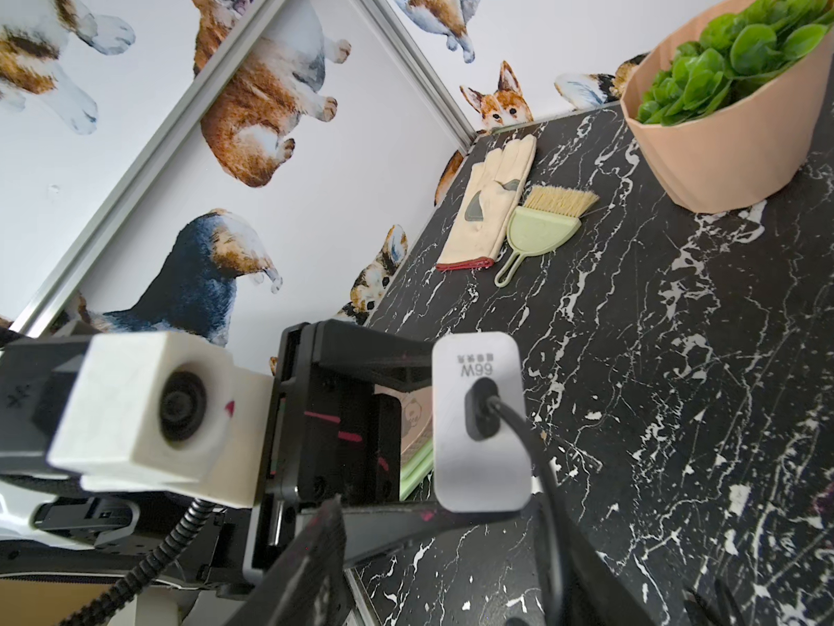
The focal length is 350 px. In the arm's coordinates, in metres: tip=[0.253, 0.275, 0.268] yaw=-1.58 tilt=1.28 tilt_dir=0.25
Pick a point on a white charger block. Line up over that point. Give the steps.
White charger block: at (476, 471)
Where the gripper would land: (455, 521)
Offset right in the image: about 0.011 m
Offset up in the image: about 0.010 m
Image right, in the arm's axes = (cos(yaw), sin(yaw)) = (cos(-1.58), sin(-1.58)) = (-0.009, -1.000)
Image up, in the arm's axes = (-sin(yaw), cos(yaw)) = (1.000, -0.009)
Move = offset right * image right + offset up * image up = 0.011 * (-0.009, -1.000) + 0.010 * (1.000, -0.009) = (0.010, -0.011) m
Target = tip + move = (0.253, 0.275) + (0.010, -0.011) = (0.263, 0.264) m
Distance to move = sqrt(0.010^2 + (-0.011)^2) = 0.015 m
Lined up before moving (within 0.02 m)? 0.015 < 0.02, so yes
